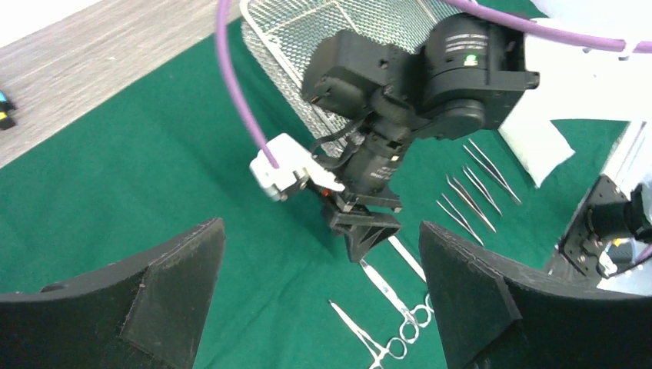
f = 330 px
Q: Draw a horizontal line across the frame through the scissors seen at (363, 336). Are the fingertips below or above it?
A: above
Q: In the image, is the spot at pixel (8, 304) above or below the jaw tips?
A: below
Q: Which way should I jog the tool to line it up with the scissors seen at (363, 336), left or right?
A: right
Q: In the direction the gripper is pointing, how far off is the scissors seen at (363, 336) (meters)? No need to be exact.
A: 0.04 meters
